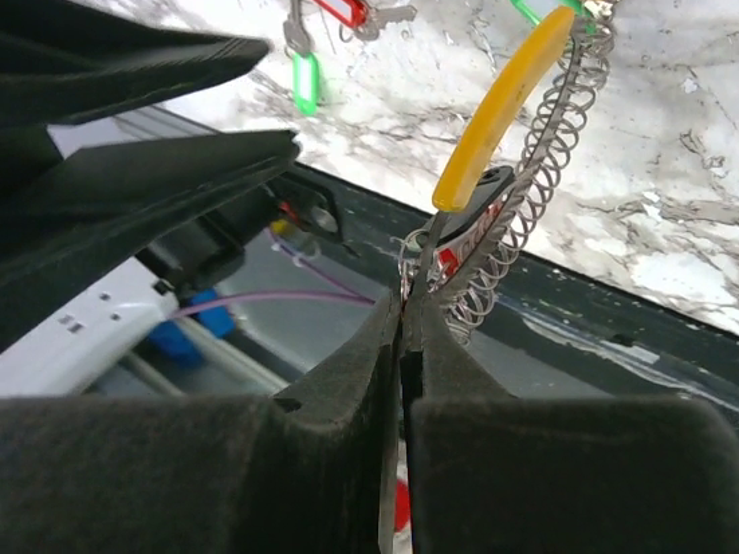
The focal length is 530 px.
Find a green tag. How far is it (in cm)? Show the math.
Pixel: (305, 65)
Edges: (305, 55), (305, 114)
Apparent size = 114 − 55 = 59 px
Actual size ≈ 4.4 cm
Depth = focal length × actual size ÷ apparent size = 530 × 4.4 ÷ 59 = 39.5 cm
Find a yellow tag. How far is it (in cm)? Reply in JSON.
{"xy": [543, 47], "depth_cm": 15.4}
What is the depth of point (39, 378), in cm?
37.7
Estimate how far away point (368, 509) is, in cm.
6.4
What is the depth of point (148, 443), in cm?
3.2
